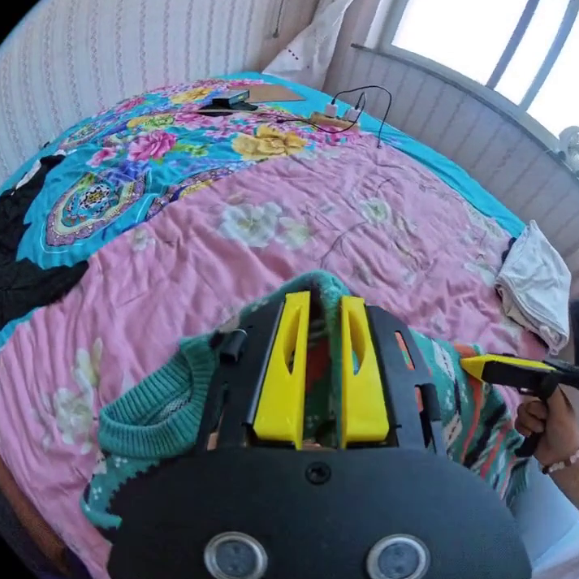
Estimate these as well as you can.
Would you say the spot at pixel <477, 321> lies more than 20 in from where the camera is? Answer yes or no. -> No.
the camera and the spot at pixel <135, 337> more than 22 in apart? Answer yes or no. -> No.
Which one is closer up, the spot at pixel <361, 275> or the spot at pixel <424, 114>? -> The spot at pixel <361, 275>.
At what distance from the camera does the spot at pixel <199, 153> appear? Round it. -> Close to 21 in.
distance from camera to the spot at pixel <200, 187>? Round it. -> Approximately 18 in.
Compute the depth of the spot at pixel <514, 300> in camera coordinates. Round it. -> Around 14 in.
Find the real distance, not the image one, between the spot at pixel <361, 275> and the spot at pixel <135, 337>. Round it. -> They're about 14 in apart.
